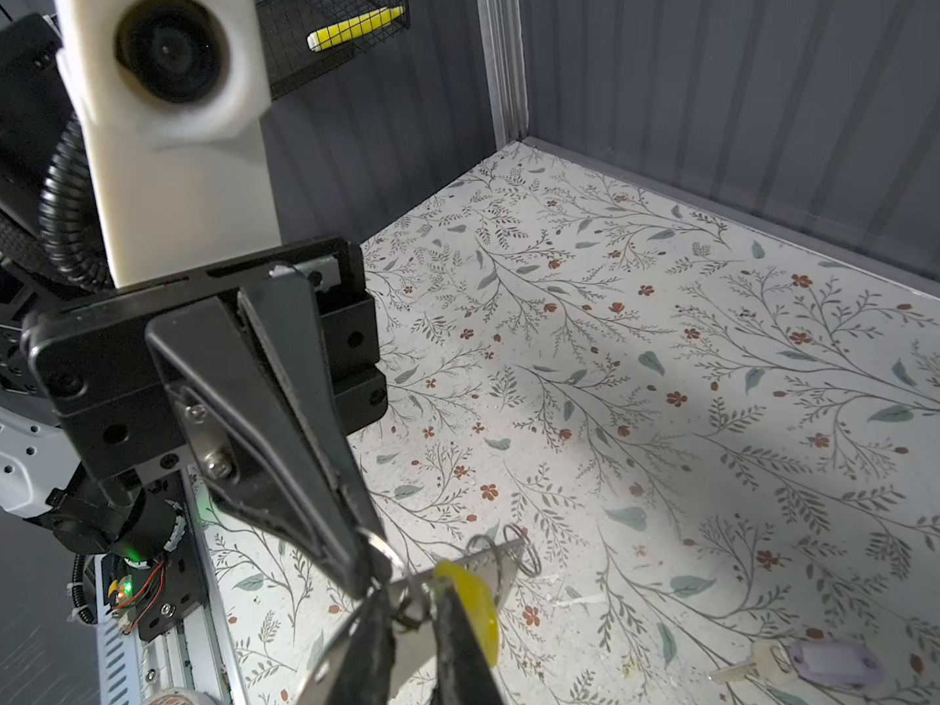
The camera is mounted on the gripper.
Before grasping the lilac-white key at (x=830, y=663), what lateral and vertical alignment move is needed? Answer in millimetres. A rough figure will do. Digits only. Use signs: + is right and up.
272, -207
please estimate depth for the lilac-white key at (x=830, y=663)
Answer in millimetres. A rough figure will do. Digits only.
291
